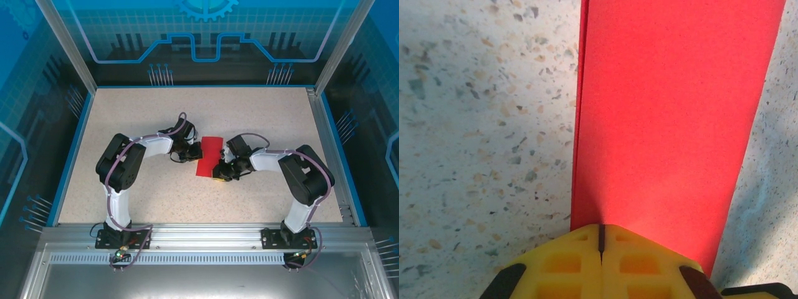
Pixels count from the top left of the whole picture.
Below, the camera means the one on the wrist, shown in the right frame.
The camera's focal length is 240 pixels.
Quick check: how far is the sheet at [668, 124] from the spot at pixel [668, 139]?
0.6cm
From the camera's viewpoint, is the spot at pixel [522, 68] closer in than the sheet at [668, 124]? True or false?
true
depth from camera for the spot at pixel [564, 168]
7.9cm
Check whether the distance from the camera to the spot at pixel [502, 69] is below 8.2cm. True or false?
true
